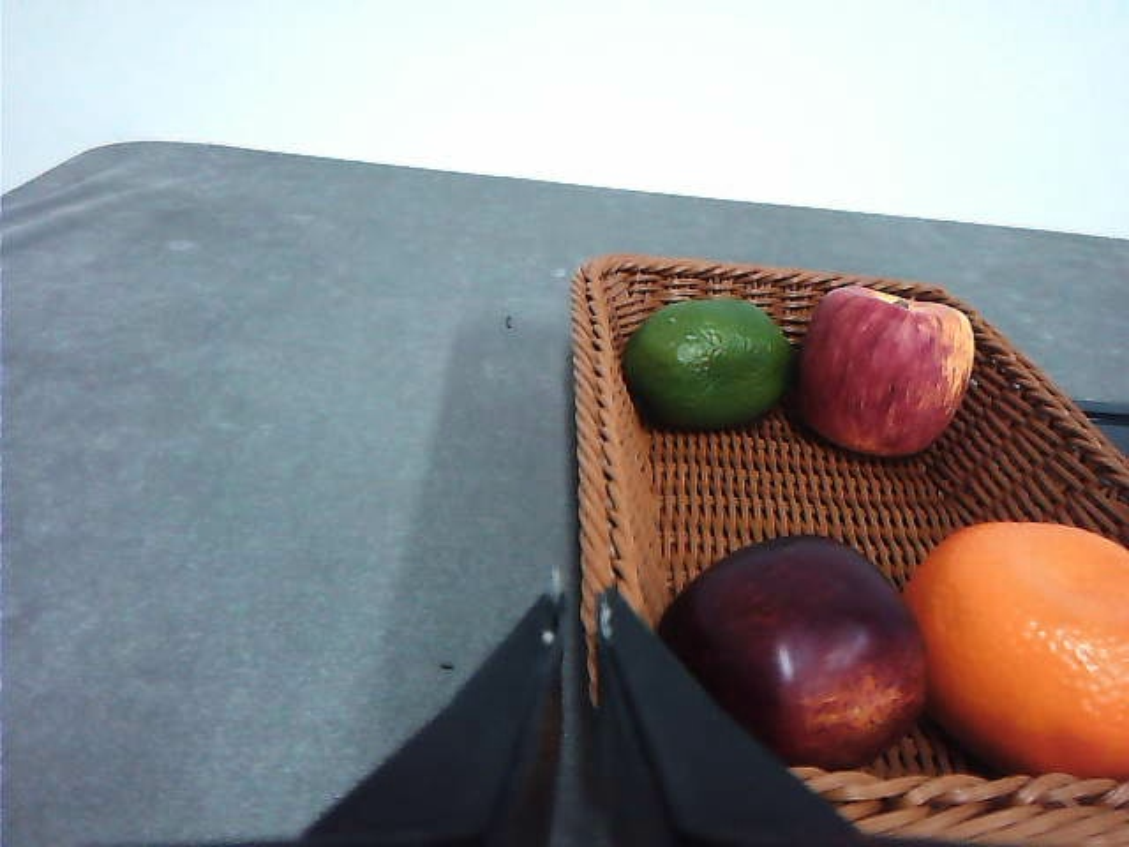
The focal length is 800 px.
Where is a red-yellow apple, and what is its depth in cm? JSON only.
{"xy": [884, 371], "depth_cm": 32.9}
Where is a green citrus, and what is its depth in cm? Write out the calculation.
Pixel: (706, 364)
Edge pixels: (704, 299), (712, 430)
Apparent size = sqrt((712 - 704)^2 + (430 - 299)^2) = 131 px
Real size ≈ 5.8 cm
Distance = focal length * real size / apparent size = 800 * 5.8 / 131 = 35.4 cm
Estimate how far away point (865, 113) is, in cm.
68.7
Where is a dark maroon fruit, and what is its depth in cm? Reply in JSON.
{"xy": [800, 644], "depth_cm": 19.2}
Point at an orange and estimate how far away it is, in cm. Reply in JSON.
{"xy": [1032, 644], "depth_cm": 20.4}
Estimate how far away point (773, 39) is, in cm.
65.4
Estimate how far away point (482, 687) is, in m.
0.095
